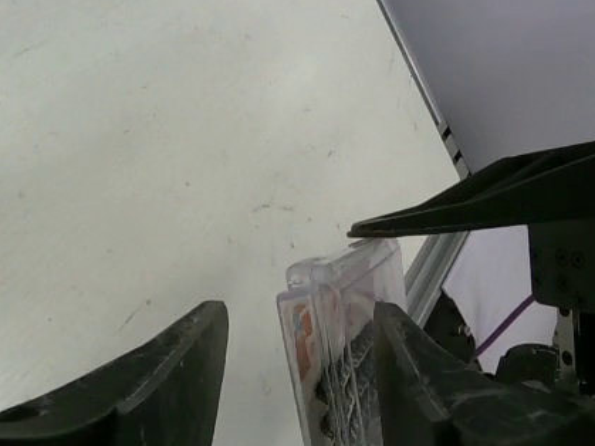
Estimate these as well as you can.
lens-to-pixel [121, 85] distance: 12 inches
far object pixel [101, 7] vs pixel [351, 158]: pixel [351, 158]
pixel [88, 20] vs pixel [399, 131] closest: pixel [88, 20]
